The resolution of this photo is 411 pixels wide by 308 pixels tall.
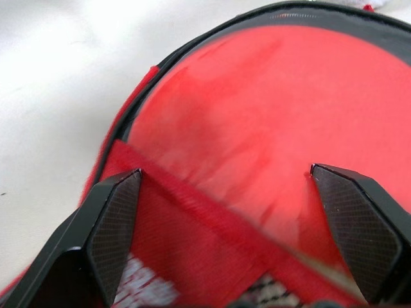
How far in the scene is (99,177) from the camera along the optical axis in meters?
0.113

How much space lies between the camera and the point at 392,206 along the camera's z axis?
0.066 meters

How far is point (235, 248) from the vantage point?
0.303 ft

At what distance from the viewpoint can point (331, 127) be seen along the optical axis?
115 mm

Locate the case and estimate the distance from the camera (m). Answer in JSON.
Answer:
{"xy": [256, 147], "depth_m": 0.113}

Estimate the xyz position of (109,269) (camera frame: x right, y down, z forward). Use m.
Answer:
(-0.025, 0.031, 0.067)

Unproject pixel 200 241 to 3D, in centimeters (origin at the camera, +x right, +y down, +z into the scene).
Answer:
(-0.1, 3.3, 9.5)

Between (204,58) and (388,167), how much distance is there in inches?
4.01

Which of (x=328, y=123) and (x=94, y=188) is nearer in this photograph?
(x=94, y=188)

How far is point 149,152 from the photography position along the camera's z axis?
117 millimetres

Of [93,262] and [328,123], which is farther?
[328,123]

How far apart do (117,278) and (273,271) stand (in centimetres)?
5.2

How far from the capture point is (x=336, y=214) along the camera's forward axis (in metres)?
0.084

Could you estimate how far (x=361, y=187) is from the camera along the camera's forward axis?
2.87 inches

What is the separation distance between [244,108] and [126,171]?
0.208 feet

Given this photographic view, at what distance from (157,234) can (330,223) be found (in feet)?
0.205

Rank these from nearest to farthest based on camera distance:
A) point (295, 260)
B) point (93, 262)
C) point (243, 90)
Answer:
point (93, 262) → point (295, 260) → point (243, 90)

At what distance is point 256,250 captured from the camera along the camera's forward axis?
0.091m
